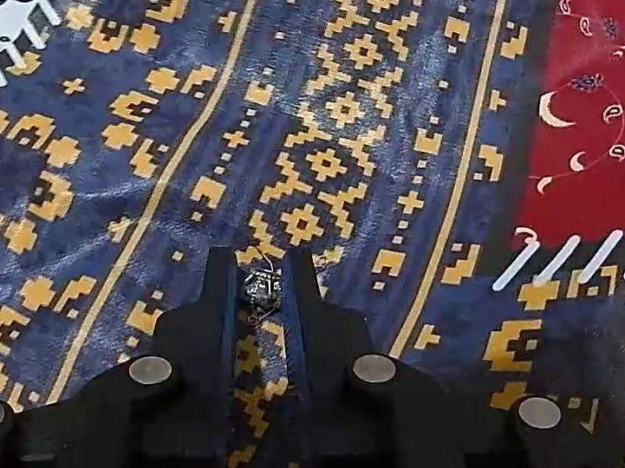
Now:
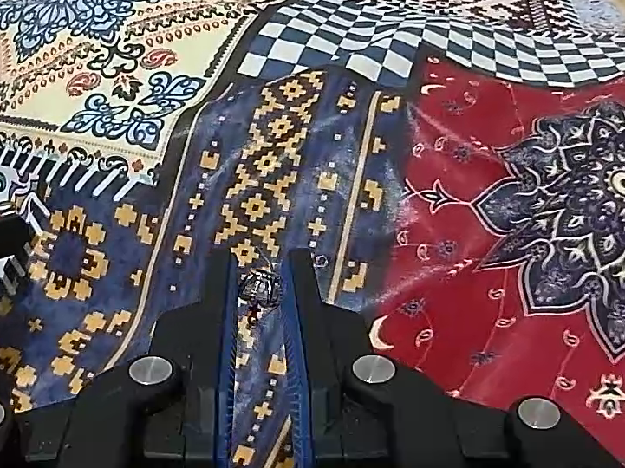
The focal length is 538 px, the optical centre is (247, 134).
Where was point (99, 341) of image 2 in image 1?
[171, 105]
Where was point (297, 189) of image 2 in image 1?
out of view
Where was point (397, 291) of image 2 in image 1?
[563, 66]
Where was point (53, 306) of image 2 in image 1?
[101, 61]
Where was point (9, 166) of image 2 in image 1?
out of view
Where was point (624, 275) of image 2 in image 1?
out of view
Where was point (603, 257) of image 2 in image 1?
out of view
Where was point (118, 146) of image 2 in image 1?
out of view
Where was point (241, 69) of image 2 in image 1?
out of view
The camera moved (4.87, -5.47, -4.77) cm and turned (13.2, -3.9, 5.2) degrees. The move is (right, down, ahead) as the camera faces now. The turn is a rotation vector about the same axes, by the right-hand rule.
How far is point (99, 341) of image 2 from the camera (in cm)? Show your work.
In image 1: (171, 105)
Lens distortion: too large to triangulate
Depth ~ 19.7 cm
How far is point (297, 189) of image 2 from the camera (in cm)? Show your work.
In image 1: out of view, so can't triangulate
Depth ~ 20.6 cm
